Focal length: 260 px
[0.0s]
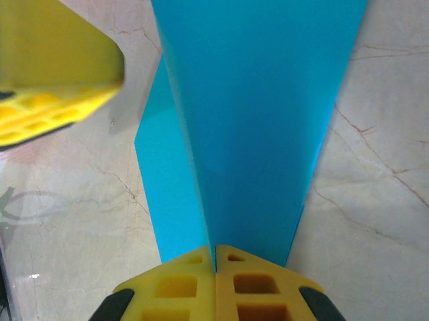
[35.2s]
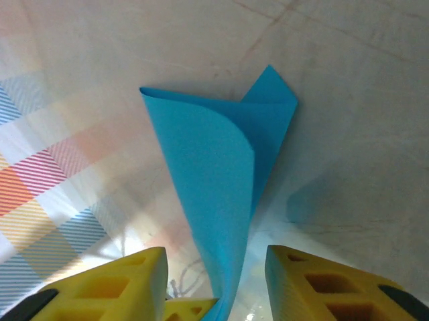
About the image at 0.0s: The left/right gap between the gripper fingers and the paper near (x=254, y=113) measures 1.5 centimeters right.
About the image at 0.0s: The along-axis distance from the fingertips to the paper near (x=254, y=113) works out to 2.8 centimeters.
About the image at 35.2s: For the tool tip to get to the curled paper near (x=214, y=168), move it 0.0 centimeters left, 2.4 centimeters up and 2.4 centimeters forward.
